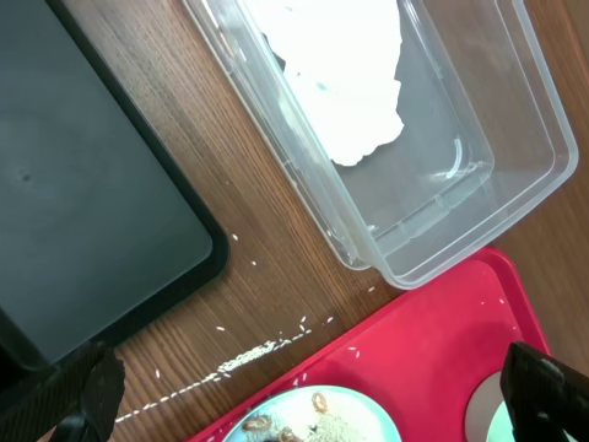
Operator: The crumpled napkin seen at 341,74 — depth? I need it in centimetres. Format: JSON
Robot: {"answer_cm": 31}
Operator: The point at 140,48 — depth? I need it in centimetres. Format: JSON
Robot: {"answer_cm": 31}
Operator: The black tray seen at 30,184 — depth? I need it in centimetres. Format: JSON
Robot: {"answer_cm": 29}
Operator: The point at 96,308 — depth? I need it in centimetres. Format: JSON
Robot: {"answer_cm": 31}
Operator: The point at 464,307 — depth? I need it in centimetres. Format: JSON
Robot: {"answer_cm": 39}
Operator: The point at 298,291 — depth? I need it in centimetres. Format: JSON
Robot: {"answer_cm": 35}
